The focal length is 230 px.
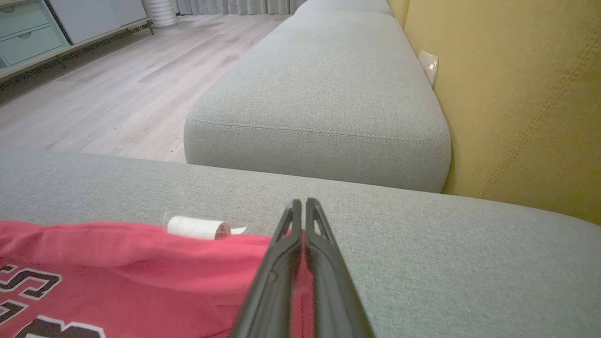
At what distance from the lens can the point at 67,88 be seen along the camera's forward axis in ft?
4.90

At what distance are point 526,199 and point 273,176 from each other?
1.303 feet

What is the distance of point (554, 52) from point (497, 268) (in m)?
0.27

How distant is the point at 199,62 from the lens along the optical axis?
5.688 feet

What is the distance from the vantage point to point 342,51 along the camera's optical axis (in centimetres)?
63.3

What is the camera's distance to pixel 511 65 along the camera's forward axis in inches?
12.50

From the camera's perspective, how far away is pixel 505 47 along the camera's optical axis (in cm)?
33.2

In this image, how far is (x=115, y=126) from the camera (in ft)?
3.65

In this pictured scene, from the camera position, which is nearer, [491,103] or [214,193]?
[214,193]

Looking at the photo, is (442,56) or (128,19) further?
(128,19)

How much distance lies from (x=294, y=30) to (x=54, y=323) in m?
0.95

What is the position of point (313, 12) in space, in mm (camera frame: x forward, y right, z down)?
(1073, 59, -827)

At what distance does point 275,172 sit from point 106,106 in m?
1.38

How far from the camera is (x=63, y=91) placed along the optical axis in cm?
145.1

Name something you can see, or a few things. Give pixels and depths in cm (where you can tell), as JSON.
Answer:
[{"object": "grey sofa", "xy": [422, 244], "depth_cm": 21.6}, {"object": "jersey", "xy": [118, 263]}, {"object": "white tag", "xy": [197, 227]}]

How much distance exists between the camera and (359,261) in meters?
0.20

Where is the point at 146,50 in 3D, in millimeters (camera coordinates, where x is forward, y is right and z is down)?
(2016, -1377, -1224)

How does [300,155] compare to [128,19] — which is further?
[128,19]
